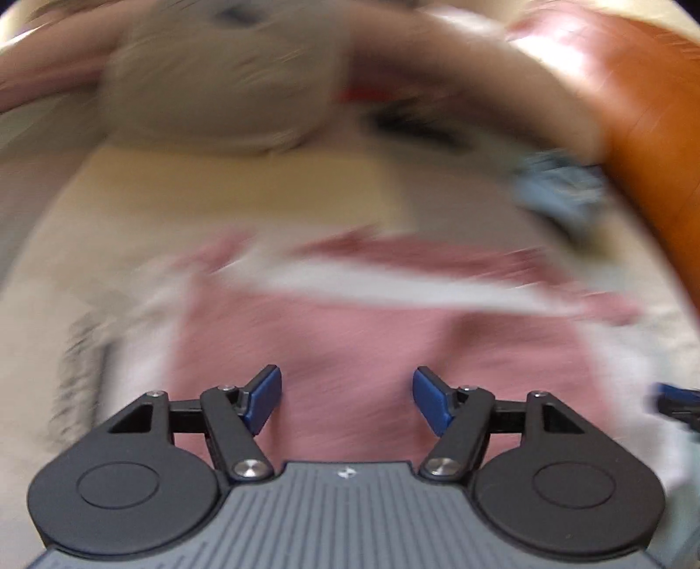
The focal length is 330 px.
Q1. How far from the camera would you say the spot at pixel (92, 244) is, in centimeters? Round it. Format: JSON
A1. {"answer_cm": 20}

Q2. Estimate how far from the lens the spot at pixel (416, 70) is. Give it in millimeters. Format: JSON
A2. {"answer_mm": 459}

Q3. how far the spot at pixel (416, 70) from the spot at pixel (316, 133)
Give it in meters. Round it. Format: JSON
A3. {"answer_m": 0.27}

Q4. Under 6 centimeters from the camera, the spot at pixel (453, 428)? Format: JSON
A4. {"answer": false}

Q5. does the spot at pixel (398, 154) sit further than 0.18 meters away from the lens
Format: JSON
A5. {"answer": true}

